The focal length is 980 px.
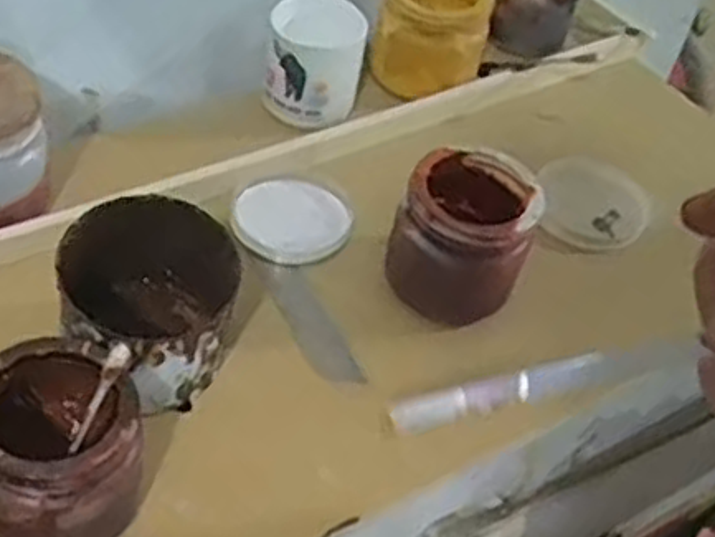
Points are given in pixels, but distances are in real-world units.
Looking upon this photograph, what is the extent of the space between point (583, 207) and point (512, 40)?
0.14 m

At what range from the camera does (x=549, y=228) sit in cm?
46.6

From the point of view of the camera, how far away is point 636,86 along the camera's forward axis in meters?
0.54

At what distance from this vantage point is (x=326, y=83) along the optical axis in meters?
0.47

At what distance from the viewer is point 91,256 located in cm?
39.0

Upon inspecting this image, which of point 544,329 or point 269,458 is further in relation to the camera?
point 544,329

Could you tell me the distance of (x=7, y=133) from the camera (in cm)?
38.3

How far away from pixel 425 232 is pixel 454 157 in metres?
0.04

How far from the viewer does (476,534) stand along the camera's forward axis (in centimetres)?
108.5

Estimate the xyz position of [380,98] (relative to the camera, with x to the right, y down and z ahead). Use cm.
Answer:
(1.2, -9.0, 52.0)

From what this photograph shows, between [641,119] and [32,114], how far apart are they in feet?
1.06

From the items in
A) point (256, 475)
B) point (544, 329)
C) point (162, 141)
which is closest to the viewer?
point (256, 475)

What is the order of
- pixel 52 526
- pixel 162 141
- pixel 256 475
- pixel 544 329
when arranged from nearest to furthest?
pixel 52 526
pixel 256 475
pixel 544 329
pixel 162 141

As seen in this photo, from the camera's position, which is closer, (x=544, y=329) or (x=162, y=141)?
(x=544, y=329)

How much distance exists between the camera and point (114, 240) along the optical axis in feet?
1.29

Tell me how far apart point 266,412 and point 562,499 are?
939mm

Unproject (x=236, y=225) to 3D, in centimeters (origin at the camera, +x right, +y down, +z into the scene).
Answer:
(-5.4, -1.9, 43.7)

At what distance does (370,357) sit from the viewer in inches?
15.70

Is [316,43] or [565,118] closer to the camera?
[316,43]

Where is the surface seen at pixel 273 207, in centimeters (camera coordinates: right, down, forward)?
(-3.8, -2.8, 44.4)

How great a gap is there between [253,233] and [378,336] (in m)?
0.08

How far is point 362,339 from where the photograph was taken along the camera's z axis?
0.40m

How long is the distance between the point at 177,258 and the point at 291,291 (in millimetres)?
52
